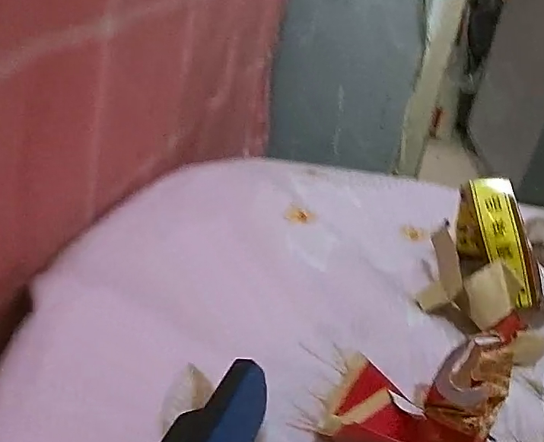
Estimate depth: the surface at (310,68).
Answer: 64.8 centimeters
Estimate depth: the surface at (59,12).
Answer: 15.8 centimeters
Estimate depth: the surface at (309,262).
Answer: 20.6 centimeters
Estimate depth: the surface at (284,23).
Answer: 61.4 centimeters
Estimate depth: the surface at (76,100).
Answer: 19.8 centimeters
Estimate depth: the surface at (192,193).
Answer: 25.3 centimeters
